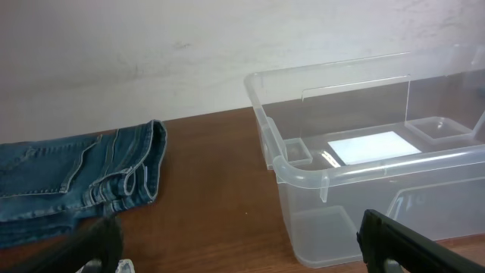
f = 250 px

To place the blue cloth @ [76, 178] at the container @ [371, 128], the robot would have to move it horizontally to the right in the image.
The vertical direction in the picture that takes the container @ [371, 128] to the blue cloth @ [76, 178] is down.
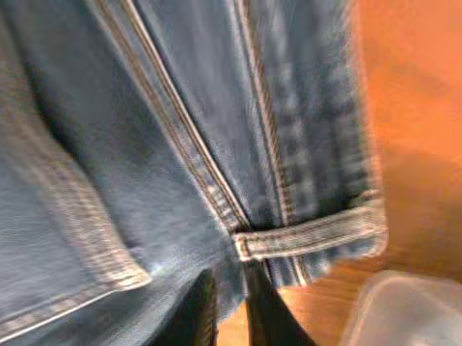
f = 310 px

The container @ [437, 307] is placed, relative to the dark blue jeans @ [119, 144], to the right in this shot.
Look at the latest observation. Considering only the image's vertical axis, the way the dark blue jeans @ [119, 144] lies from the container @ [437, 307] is up.
